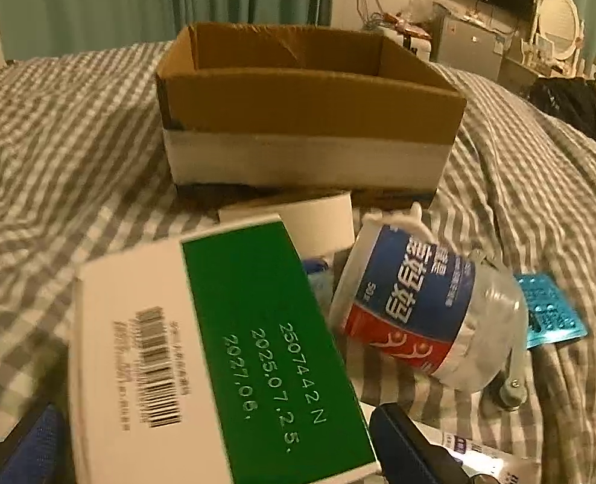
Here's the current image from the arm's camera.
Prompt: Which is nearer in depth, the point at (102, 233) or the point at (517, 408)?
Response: The point at (517, 408)

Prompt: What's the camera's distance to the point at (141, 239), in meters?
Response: 0.236 m

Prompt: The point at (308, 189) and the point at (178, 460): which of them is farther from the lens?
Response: The point at (308, 189)

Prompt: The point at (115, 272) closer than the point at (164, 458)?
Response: No

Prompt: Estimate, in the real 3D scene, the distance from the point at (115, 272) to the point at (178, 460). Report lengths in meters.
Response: 0.065 m

